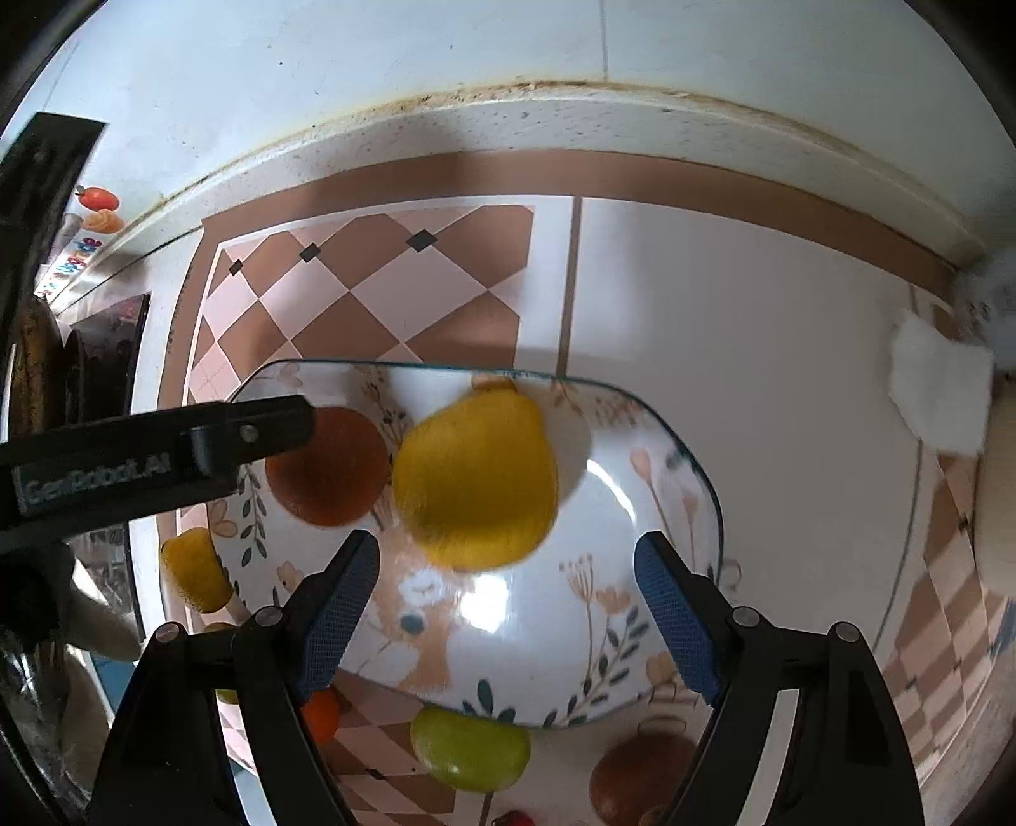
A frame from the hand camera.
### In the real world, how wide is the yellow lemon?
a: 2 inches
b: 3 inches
a

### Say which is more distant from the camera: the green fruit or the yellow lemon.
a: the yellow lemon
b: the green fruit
b

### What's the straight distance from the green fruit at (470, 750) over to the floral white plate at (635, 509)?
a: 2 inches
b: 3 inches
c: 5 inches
c

